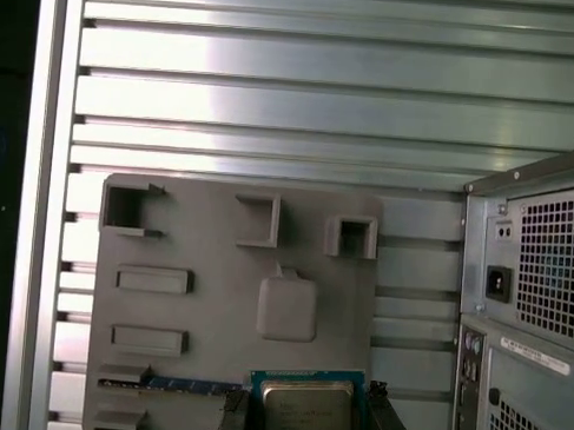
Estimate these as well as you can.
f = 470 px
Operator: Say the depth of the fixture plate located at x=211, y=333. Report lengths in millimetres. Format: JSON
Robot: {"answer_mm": 359}
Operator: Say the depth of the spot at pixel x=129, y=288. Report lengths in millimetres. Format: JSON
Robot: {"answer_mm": 351}
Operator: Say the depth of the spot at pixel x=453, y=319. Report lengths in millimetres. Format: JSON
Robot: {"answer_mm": 368}
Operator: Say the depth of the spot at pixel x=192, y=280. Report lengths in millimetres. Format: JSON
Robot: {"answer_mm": 361}
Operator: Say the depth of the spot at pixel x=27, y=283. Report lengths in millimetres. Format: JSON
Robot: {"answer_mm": 368}
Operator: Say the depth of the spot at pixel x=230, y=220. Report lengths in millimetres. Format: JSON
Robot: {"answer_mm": 364}
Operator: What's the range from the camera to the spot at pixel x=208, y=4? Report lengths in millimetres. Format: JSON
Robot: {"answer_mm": 382}
